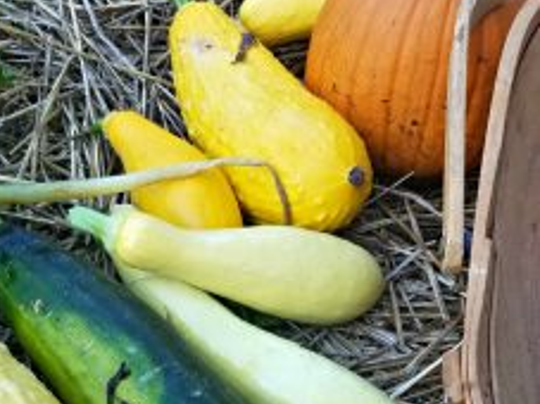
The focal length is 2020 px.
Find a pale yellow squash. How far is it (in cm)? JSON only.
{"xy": [248, 262], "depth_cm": 139.7}
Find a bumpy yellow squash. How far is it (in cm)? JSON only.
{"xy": [265, 122], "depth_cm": 145.7}
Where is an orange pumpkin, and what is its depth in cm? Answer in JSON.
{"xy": [403, 55], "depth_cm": 146.5}
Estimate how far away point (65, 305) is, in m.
1.352
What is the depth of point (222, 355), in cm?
138.5
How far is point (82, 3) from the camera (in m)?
1.609
